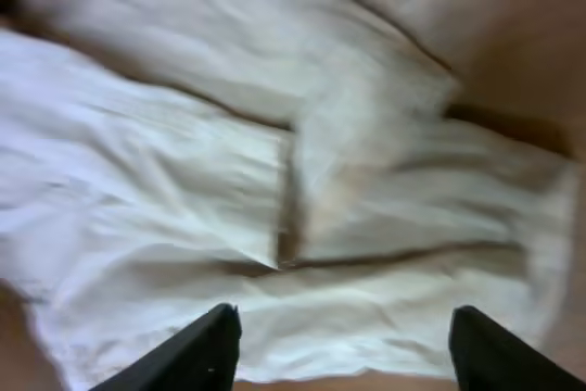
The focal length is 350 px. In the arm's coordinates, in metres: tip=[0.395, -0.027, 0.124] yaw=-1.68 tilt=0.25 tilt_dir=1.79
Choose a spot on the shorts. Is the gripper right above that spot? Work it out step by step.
Shorts: pixel (271, 196)
Spot straight below the gripper: (398, 147)
Gap right in the picture ≈ -0.085 m
Gap up in the picture ≈ -0.044 m
Picture right, in the arm's axes = (cos(yaw), sin(yaw)) = (cos(-1.68), sin(-1.68)) = (-0.109, -0.994)
Picture up, in the arm's axes = (-sin(yaw), cos(yaw)) = (0.994, -0.109)
Move = gap right × picture right + gap up × picture up = -0.085 × (-0.109, -0.994) + (-0.044) × (0.994, -0.109) = (-0.034, 0.089) m
Target = tip + move = (0.395, -0.027) + (-0.034, 0.089) = (0.361, 0.062) m
Length of the move = √((-0.034)² + 0.089²) = 0.095 m
Lined up (within 0.02 m)? 0.095 ≥ 0.02, so no
